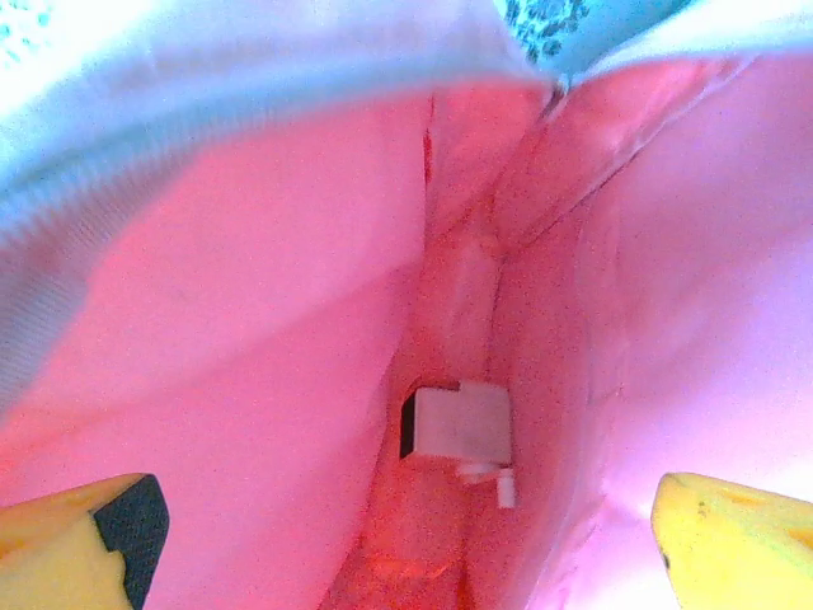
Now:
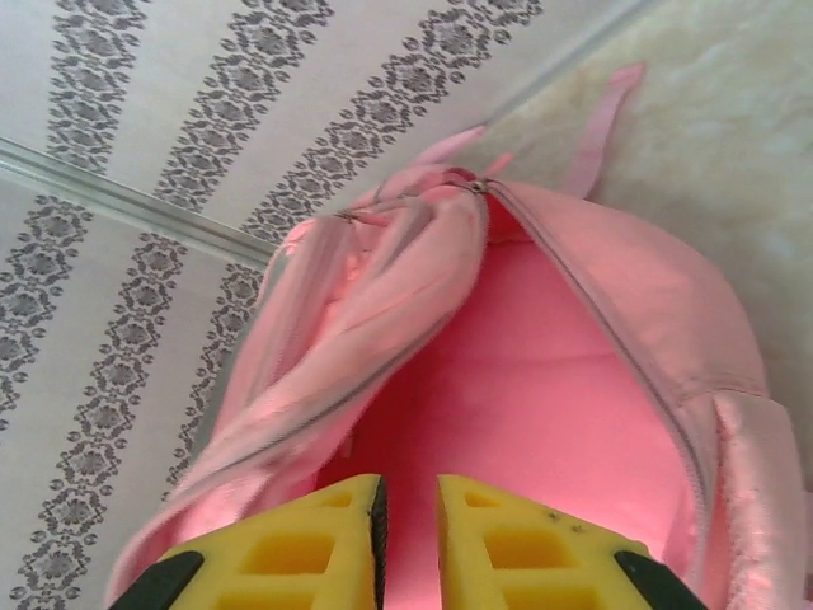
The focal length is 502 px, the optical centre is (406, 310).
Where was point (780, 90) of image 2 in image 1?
out of view
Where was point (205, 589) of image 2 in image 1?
on the gripper
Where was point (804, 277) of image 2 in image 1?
out of view
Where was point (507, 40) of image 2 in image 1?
out of view
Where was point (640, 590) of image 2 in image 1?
on the gripper
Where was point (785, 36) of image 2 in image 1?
out of view
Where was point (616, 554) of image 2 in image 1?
on the gripper
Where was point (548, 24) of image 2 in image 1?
out of view
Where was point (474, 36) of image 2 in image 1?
out of view
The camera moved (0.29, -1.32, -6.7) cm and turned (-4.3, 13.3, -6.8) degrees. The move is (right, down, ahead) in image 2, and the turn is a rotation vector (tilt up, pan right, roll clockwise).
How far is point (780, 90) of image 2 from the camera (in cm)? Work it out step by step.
Match in image 1: out of view, so can't triangulate
Depth by eye ~ 26.4 cm
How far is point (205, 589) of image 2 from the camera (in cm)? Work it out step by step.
Match in image 1: it moves with the camera, so can't triangulate
Depth by eye ~ 5.7 cm
